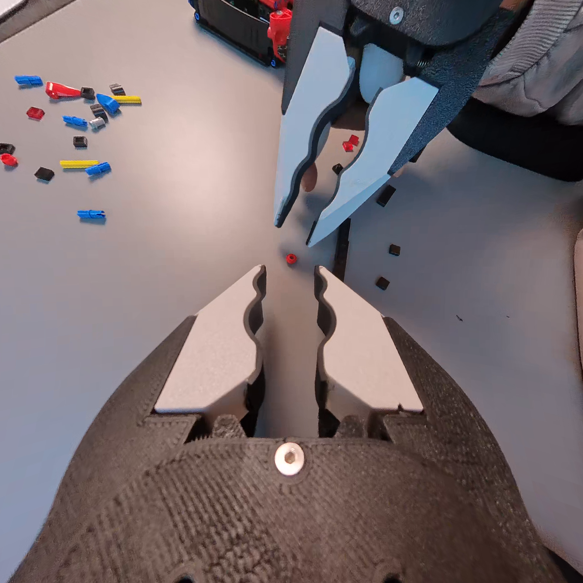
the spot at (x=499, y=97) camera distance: 217 mm
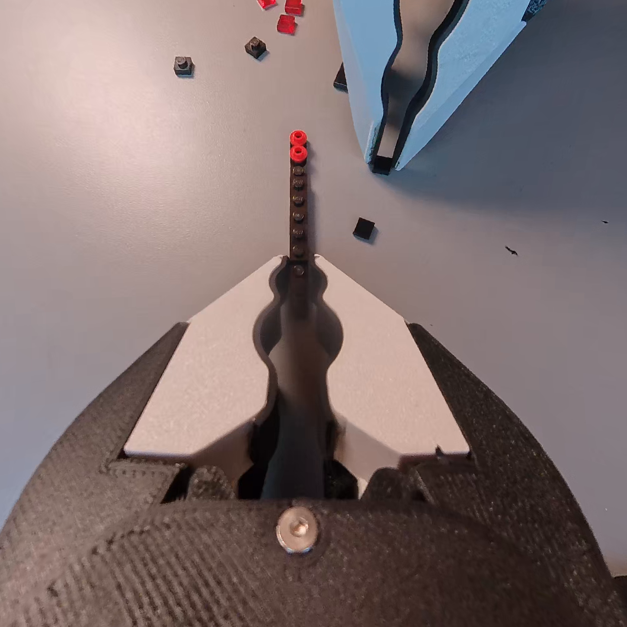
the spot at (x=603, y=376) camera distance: 150 mm
